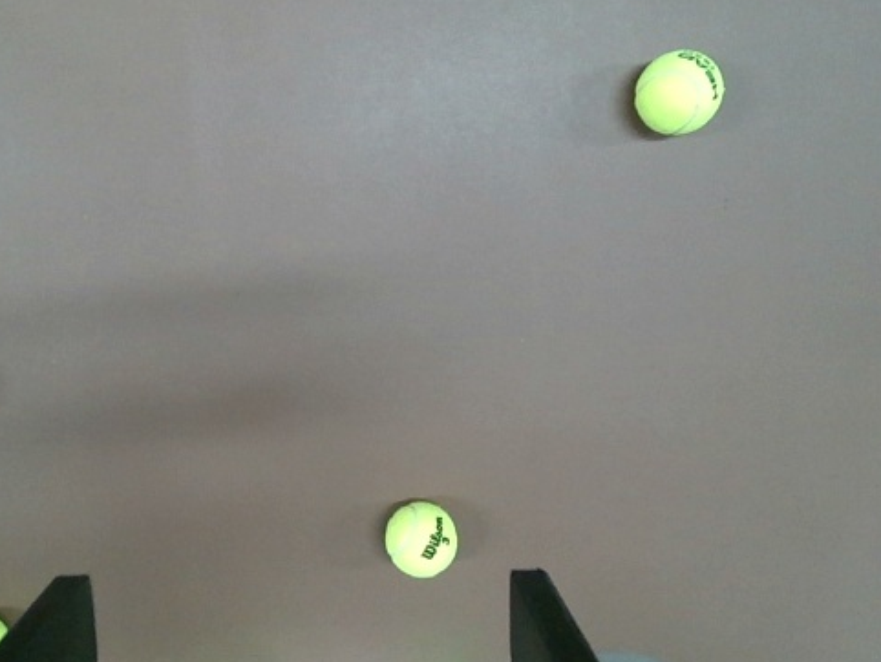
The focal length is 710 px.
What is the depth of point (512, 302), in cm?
65.1
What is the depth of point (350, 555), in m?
0.71
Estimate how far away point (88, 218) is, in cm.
63.9
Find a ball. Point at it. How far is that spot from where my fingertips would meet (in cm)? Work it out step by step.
Where the fingertips would meet: at (303, 582), depth ≈ 16.4 cm
Ball: at (680, 85), depth ≈ 55.2 cm
Ahead = object depth - fingertip depth = 55.2 - 16.4 = 38.8 cm
Right of the fingertips ≈ 27.1 cm
Down from the fingertips ≈ -24.8 cm
Straight-line distance = sqrt(ahead^2 + right^2 + down^2) = sqrt(38.8^2 + 27.1^2 + (-24.8)^2) = 53.4 cm
